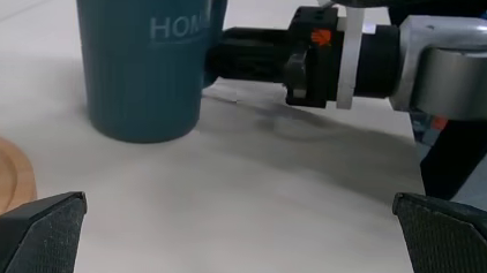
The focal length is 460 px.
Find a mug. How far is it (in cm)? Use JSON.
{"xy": [142, 47], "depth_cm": 24.3}
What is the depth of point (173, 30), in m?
0.243
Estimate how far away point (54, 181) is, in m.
0.247
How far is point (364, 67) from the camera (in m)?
0.284
